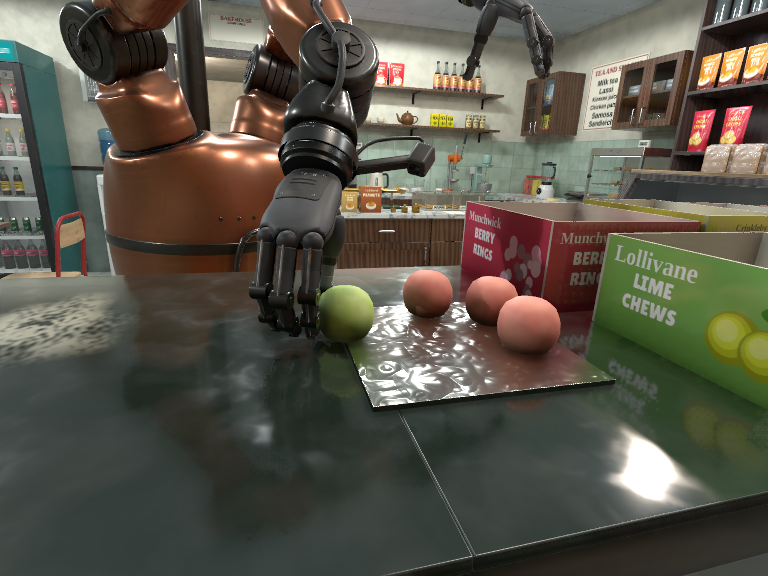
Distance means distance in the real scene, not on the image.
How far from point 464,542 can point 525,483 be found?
4.8 centimetres

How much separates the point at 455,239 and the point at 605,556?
9.443ft

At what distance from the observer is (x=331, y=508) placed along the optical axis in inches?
7.06

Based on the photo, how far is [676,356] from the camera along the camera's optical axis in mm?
326

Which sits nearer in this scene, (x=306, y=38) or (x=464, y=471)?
(x=464, y=471)

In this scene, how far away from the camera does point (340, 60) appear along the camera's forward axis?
1.096 feet

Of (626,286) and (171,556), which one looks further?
(626,286)

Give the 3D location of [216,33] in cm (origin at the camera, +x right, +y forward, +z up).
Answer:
(-157.5, 400.4, 239.4)

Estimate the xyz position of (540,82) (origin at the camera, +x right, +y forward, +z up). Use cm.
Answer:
(168.2, 457.5, 220.9)

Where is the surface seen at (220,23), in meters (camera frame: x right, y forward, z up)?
(-1.532, 3.989, 2.479)

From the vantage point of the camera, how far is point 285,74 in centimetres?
92.8

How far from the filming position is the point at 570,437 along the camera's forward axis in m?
0.232

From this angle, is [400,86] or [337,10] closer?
[337,10]

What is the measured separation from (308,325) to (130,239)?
62.2cm

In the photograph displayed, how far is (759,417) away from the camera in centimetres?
25.8

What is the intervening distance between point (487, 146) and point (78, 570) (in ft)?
17.499

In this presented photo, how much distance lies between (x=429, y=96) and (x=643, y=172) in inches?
116.21

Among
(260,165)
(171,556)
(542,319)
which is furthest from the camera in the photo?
(260,165)

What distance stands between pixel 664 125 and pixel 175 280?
376.0cm

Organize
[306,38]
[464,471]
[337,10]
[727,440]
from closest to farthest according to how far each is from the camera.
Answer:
[464,471]
[727,440]
[306,38]
[337,10]

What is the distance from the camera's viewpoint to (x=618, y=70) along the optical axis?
3952mm

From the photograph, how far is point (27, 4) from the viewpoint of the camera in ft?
11.842

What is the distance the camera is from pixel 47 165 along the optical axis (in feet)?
11.676
